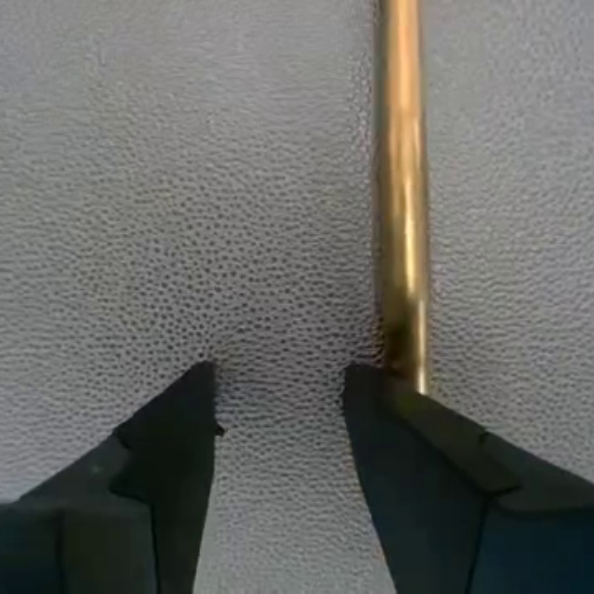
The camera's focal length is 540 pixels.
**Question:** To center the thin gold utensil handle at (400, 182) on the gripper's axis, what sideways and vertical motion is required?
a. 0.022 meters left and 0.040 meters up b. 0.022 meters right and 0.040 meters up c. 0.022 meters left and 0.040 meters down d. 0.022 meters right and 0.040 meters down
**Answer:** b

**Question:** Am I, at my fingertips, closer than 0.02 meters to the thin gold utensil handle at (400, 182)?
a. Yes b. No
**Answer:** b

